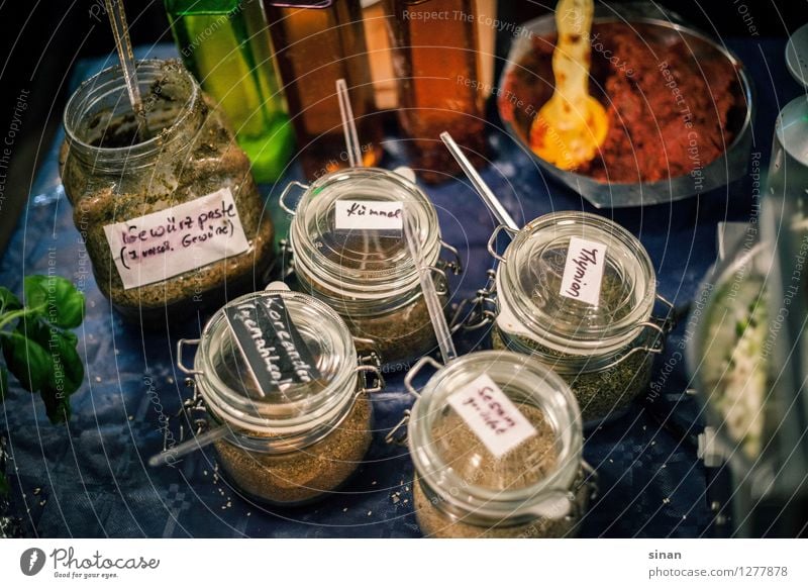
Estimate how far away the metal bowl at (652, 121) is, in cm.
79.3
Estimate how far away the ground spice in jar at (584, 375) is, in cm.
66.7
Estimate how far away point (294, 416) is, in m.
0.633
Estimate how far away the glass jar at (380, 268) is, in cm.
69.6
